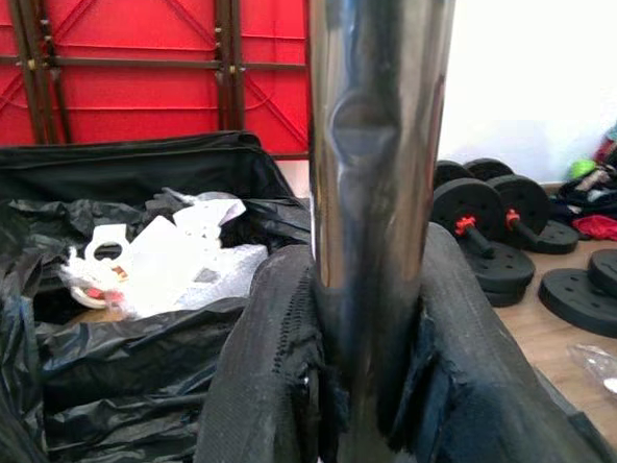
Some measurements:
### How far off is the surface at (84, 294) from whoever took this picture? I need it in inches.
23.0 in

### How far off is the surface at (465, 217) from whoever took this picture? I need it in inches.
39.8 in

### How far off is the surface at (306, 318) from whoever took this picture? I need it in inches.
2.7 in

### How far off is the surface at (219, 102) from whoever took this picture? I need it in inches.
38.6 in

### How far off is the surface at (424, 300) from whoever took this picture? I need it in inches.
2.8 in

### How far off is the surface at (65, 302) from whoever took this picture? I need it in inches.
22.3 in

